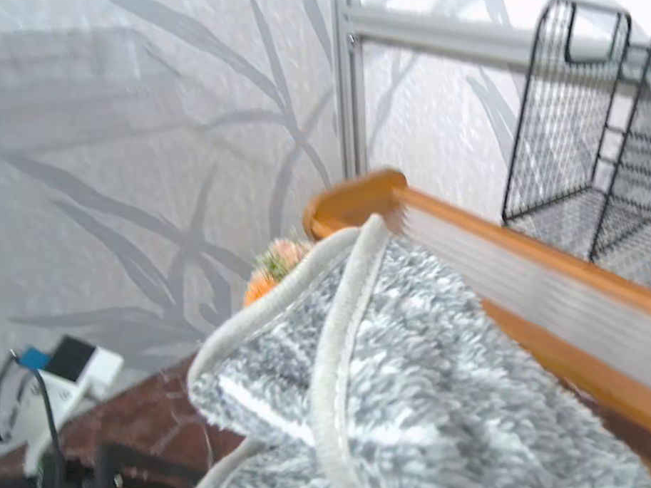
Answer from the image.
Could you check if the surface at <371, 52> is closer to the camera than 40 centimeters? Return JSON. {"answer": false}
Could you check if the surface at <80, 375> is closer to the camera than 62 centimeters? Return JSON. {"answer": true}
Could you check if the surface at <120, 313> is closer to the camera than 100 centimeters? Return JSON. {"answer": true}
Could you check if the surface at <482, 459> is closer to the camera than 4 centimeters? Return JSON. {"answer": false}
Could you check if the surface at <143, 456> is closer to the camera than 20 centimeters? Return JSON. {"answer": false}
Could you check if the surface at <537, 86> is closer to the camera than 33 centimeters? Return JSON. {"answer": false}
